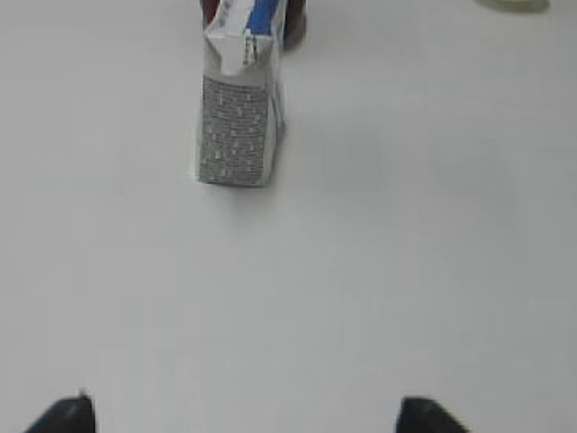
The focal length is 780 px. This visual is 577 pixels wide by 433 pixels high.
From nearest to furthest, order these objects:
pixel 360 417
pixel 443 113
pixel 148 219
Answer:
pixel 360 417 → pixel 148 219 → pixel 443 113

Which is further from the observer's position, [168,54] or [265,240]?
[168,54]

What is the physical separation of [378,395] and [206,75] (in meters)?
0.18

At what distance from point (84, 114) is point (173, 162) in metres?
0.07

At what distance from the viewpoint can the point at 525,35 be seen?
0.59 metres

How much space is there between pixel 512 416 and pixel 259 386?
12.0 centimetres

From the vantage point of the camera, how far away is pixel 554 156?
506mm

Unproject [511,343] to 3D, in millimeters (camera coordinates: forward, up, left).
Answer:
(404, -65, -113)

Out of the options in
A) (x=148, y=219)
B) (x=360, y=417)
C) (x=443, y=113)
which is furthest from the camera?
(x=443, y=113)

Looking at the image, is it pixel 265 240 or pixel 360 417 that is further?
pixel 265 240

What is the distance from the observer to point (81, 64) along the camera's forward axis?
0.51 m

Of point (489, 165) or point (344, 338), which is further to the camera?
point (489, 165)

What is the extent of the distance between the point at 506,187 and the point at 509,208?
0.02 meters

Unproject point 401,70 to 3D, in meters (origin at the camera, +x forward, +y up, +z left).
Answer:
(0.543, 0.099, -0.076)

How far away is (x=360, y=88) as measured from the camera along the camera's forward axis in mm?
526

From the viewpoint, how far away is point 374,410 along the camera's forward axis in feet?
1.21

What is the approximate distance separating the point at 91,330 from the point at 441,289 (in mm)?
185

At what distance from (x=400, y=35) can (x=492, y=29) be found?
7.1cm

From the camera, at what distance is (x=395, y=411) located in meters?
0.37

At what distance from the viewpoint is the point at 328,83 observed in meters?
0.52

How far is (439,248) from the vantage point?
0.44m

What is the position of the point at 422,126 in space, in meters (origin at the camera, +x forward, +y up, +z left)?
(0.508, 0.057, -0.085)

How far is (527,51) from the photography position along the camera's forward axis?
576mm
